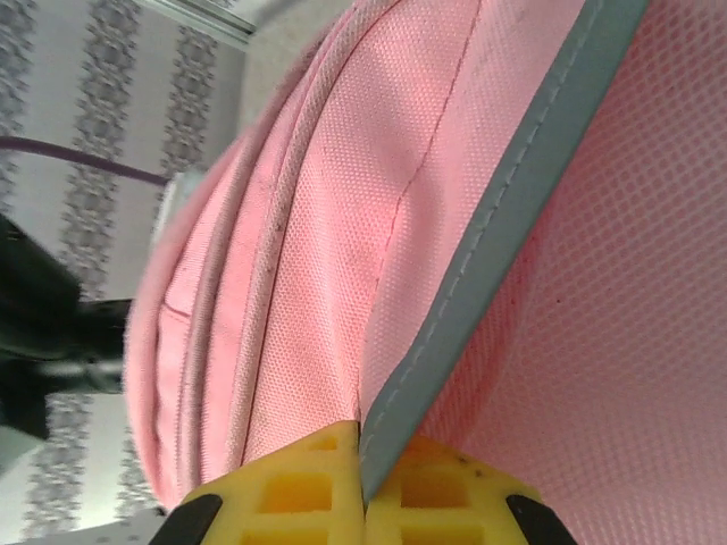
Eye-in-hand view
<question>How far does the camera sit from point column 18, row 122?
(a) 98 cm
(b) 43 cm
(c) 65 cm</question>
<answer>c</answer>
<question>Would you say point column 257, row 36 lies more than 48 cm from where the camera is?
(a) Yes
(b) No</question>
<answer>a</answer>
<question>How far away does point column 17, row 325 sit from the point where this was shot?
(a) 33 cm
(b) 52 cm
(c) 21 cm</question>
<answer>c</answer>
<question>Report the depth value at point column 454, row 282.
(a) 11 cm
(b) 7 cm
(c) 4 cm</question>
<answer>b</answer>
